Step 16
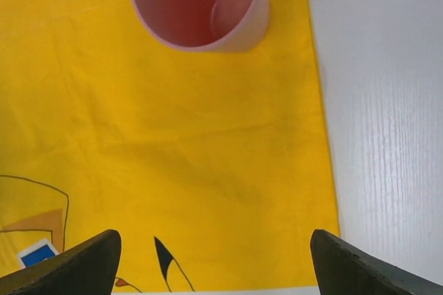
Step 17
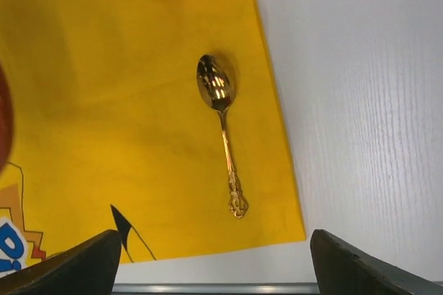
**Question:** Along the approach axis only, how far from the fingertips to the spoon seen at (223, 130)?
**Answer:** 171mm

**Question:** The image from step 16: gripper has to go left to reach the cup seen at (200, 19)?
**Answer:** yes

